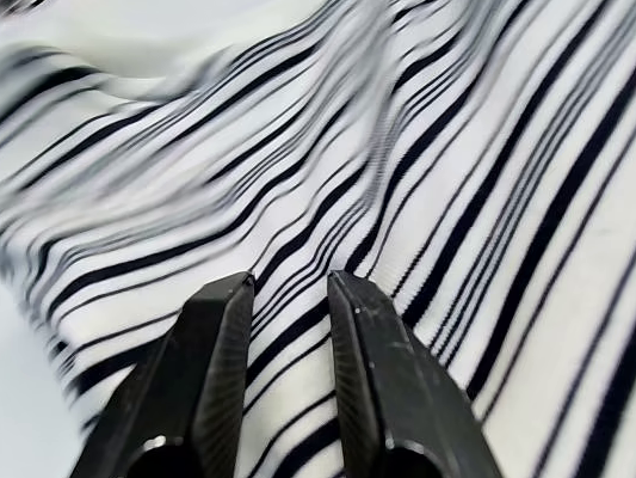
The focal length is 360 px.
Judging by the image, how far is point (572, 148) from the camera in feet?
0.303

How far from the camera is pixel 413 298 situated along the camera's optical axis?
0.306ft

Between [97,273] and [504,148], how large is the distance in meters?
0.128

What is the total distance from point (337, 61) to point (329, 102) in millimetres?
17

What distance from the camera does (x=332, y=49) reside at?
15.0 centimetres

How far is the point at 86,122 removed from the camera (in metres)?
0.151

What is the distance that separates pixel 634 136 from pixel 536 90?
2.7 centimetres

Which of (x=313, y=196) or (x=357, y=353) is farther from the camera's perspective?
(x=313, y=196)

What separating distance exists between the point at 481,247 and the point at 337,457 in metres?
0.060

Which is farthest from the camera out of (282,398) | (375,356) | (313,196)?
(313,196)

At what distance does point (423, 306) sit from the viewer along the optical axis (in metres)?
0.091

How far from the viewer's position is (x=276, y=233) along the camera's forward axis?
0.118 meters

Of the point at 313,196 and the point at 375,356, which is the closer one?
the point at 375,356

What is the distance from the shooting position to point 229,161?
0.132 m

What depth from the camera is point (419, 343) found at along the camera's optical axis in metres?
0.065

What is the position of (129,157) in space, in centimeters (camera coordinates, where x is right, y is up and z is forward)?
(-7.3, 3.2, 14.0)

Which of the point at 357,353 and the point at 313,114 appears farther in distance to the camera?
the point at 313,114

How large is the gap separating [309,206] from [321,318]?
4.2 cm

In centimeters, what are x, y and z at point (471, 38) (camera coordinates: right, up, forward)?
(4.9, 6.4, 12.2)

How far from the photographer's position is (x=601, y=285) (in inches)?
3.06

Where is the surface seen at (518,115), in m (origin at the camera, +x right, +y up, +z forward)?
(0.055, 0.033, 0.104)

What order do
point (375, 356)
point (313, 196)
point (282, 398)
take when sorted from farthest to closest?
point (313, 196), point (282, 398), point (375, 356)

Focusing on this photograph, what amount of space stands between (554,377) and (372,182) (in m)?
0.069
